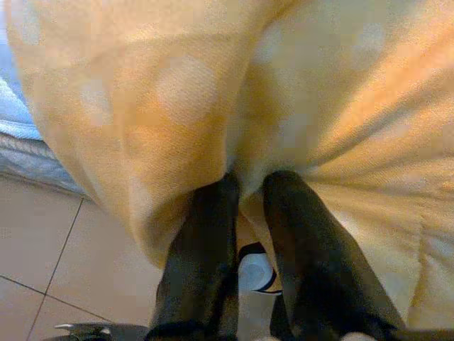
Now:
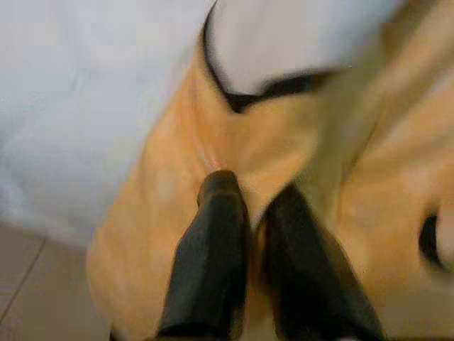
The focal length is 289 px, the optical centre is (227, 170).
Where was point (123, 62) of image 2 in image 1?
out of view
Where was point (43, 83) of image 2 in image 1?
out of view
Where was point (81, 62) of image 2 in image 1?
out of view
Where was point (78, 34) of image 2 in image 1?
out of view
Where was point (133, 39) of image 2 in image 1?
out of view
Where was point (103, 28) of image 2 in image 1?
out of view
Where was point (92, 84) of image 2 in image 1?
out of view
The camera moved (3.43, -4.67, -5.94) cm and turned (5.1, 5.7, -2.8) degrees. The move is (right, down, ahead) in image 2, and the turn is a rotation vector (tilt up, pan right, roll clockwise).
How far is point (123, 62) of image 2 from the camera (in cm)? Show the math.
In image 1: out of view, so can't triangulate
Depth by eye ≈ 16.9 cm
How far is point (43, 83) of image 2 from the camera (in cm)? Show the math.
In image 1: out of view, so can't triangulate
Depth by eye ≈ 17.7 cm
